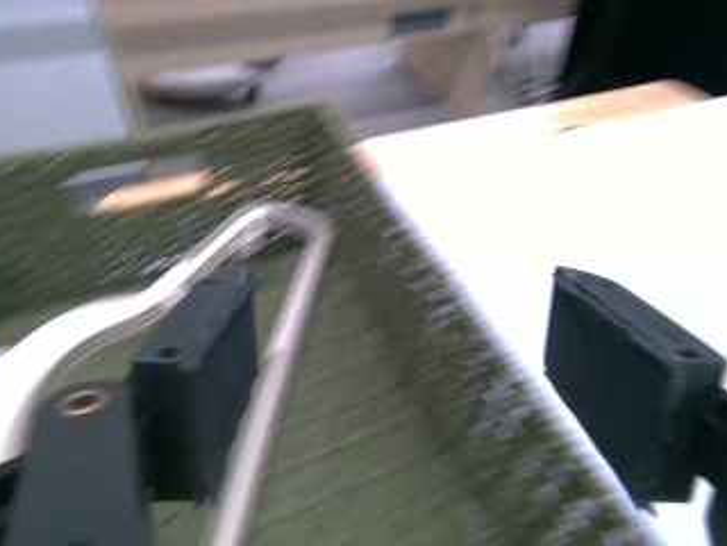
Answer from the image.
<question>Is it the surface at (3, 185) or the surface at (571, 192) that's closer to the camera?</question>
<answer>The surface at (3, 185).</answer>
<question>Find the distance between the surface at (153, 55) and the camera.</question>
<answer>1267 millimeters.</answer>
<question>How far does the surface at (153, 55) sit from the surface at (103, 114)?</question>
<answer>204 millimeters.</answer>
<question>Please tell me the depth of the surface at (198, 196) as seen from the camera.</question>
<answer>343 millimeters.</answer>
